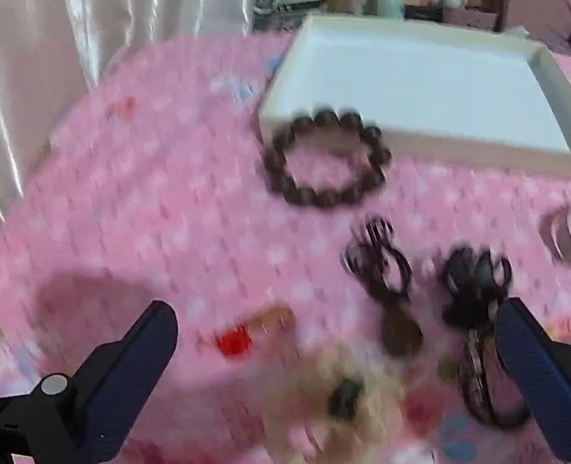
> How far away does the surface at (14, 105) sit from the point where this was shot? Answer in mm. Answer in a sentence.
The depth of the surface at (14, 105) is 326 millimeters.
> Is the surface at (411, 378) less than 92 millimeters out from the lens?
nope
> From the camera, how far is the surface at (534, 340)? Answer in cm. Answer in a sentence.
In camera coordinates, the surface at (534, 340) has a depth of 8.0 centimeters.
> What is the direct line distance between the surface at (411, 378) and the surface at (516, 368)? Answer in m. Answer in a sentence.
The distance of the surface at (411, 378) from the surface at (516, 368) is about 0.138 meters.
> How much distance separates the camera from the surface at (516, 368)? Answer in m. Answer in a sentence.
The distance between the lens and the surface at (516, 368) is 0.088 meters.
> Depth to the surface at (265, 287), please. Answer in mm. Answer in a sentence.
The distance from the camera to the surface at (265, 287) is 267 millimeters.
